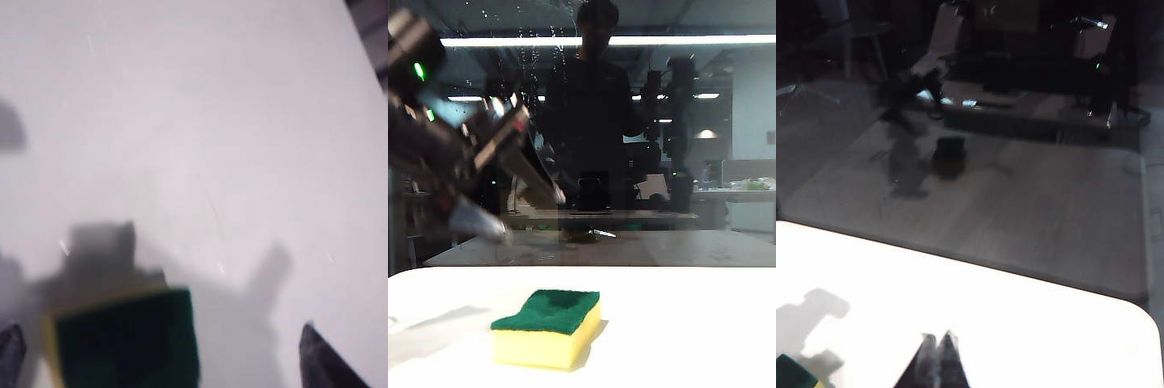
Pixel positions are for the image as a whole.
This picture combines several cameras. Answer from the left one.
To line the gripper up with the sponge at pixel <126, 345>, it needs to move 2 centimetres left.
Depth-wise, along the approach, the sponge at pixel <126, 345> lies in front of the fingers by 5 centimetres.
